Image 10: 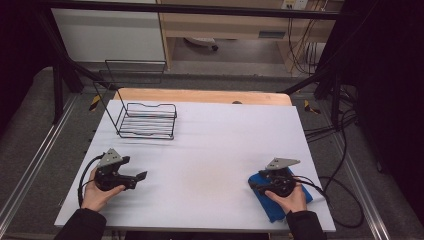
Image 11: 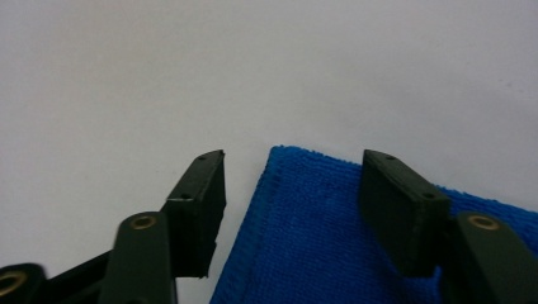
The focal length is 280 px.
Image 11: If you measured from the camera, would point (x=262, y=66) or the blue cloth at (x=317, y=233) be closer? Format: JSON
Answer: {"answer": "blue cloth at (x=317, y=233)"}
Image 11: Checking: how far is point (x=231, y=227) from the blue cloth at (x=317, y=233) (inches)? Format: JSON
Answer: {"answer_in": 1.7}
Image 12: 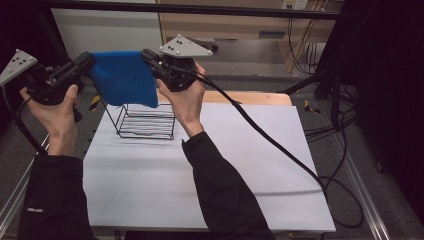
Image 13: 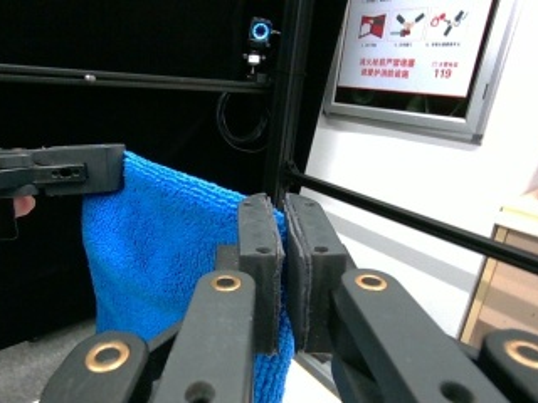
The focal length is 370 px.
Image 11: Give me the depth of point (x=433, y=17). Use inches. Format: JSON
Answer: {"answer_in": 6.7}
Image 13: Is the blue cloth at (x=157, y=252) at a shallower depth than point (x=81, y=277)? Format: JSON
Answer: {"answer": true}
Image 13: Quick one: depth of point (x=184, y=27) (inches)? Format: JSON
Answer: {"answer_in": 45.6}
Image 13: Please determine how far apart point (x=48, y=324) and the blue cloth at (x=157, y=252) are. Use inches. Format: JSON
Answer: {"answer_in": 55.7}
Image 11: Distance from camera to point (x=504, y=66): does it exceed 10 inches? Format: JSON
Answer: {"answer": false}
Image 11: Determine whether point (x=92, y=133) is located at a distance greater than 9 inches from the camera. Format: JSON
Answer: {"answer": false}
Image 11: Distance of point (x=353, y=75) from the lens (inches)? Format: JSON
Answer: {"answer_in": 6.1}
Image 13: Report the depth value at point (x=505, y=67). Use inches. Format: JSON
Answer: {"answer_in": 44.0}
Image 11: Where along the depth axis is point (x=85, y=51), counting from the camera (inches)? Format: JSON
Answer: {"answer_in": 7.5}
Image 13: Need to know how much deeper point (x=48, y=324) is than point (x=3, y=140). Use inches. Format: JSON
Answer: {"answer_in": 13.7}
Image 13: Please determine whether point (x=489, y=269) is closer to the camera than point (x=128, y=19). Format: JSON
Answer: {"answer": false}
